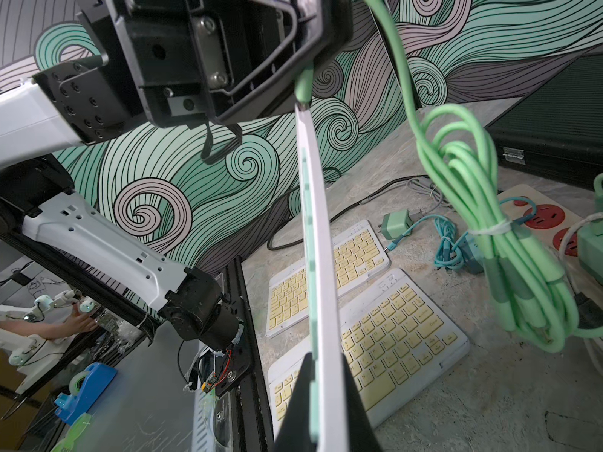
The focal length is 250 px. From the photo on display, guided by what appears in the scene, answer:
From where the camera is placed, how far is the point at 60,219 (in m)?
0.356

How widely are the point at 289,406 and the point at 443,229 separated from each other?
346 mm

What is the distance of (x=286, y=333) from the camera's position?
0.425m

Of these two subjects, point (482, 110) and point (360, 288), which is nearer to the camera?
point (360, 288)

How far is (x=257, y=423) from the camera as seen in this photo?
34.2 centimetres

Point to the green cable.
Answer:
(458,168)

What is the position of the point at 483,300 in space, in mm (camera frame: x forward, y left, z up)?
(275, -208, -79)

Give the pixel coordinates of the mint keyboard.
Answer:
(317, 242)

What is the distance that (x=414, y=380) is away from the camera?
0.852ft

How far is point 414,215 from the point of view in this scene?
431 mm

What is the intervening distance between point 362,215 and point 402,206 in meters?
0.089

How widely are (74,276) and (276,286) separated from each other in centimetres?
46.5

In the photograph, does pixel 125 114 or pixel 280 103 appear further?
pixel 125 114

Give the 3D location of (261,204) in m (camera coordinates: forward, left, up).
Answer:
(0.734, 0.110, 0.057)

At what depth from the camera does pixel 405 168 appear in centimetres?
56.8

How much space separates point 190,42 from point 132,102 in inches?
4.48

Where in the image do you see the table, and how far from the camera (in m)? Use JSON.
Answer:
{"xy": [501, 391], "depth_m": 0.214}

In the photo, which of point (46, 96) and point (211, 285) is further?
point (211, 285)

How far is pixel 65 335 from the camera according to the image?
974mm

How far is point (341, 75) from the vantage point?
0.725 metres
